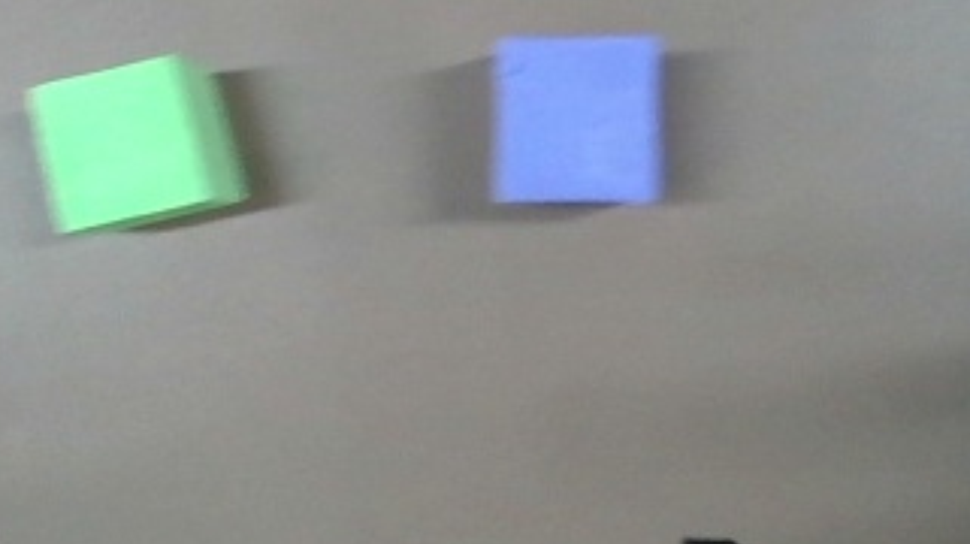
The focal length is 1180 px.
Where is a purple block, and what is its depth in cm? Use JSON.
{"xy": [575, 98], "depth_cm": 44.6}
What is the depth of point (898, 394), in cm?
48.5
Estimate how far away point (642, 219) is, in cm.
49.9
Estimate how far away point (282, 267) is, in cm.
51.3
